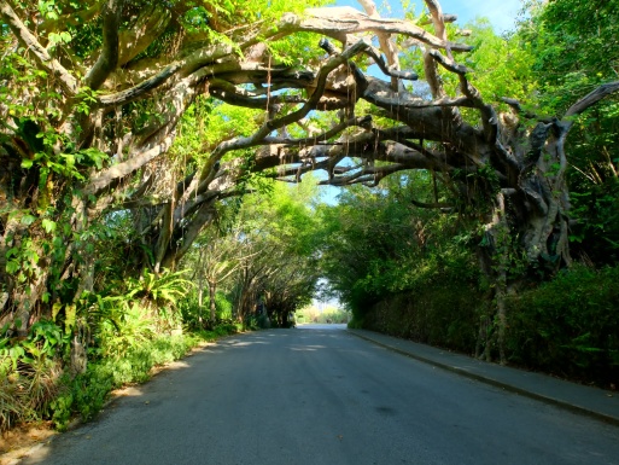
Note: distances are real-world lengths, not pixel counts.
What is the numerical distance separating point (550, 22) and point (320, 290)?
44.4 m

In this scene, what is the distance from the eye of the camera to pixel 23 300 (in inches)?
238

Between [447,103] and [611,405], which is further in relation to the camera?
[447,103]

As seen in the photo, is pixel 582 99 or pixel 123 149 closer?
pixel 123 149

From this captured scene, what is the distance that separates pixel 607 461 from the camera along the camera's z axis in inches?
187

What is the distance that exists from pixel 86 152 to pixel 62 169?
1.24ft

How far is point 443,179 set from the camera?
50.3ft

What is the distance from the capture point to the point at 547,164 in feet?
44.5

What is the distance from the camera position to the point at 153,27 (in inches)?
337

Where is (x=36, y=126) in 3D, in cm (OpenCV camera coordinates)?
(-358, -139, 593)

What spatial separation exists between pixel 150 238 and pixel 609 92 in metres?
13.3

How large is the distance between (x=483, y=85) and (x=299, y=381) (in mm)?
11521

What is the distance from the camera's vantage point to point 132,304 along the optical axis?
502 inches

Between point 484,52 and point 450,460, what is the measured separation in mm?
16633

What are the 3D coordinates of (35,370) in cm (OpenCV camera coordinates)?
(-340, 171, 560)

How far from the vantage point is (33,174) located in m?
6.37

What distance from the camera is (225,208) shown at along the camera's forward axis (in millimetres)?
18618

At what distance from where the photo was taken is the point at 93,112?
7.39 meters

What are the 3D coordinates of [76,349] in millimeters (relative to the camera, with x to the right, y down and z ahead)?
(-3841, 1931, 7500)

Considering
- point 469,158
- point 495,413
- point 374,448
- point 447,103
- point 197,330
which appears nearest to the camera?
point 374,448

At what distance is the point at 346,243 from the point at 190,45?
21.1 m

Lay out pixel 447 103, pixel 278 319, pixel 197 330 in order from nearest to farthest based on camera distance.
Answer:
1. pixel 447 103
2. pixel 197 330
3. pixel 278 319

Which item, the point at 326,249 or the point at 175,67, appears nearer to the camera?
the point at 175,67
